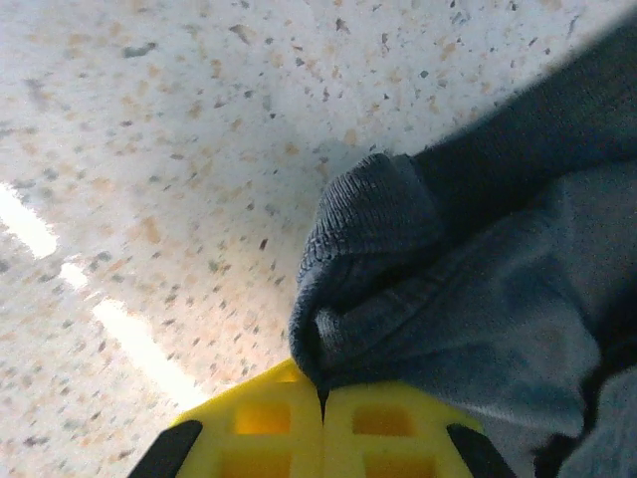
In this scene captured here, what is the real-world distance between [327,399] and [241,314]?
2.22 inches

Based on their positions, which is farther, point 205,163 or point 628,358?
point 628,358

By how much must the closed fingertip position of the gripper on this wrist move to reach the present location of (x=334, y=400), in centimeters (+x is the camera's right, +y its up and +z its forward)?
(0.2, 0.5, -2.3)

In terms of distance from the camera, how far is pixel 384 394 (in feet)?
0.236

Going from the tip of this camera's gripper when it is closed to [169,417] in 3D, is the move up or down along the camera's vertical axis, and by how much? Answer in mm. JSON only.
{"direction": "down", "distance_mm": 25}

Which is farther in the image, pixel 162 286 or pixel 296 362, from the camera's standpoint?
pixel 162 286

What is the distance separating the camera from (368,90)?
10.6 centimetres

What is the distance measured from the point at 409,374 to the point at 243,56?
3.44 inches

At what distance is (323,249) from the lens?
0.092 meters

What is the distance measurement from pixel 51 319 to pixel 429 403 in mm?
103

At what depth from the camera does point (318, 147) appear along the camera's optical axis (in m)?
0.108

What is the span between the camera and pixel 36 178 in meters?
0.096

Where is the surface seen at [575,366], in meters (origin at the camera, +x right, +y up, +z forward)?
(0.085, -0.042, 0.126)

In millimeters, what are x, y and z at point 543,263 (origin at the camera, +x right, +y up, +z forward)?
(68, -7, 116)

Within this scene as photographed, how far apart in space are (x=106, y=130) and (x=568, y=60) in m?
0.133

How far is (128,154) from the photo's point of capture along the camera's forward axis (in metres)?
0.098

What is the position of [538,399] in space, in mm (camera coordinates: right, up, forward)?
(67, -49, 116)

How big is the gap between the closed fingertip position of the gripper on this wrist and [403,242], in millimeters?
39

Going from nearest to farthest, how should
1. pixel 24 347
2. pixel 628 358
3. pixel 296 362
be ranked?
1. pixel 296 362
2. pixel 24 347
3. pixel 628 358

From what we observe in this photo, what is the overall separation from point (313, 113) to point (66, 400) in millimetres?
113

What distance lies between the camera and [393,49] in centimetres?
10.4

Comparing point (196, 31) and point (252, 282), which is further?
point (252, 282)

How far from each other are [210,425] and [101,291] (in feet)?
0.216

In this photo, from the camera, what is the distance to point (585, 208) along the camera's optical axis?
0.121m

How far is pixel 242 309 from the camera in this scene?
0.393 ft

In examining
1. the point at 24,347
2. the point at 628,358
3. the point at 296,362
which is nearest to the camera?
the point at 296,362

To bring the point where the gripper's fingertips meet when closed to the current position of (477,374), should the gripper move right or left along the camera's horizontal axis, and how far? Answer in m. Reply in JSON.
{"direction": "right", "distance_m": 0.040}
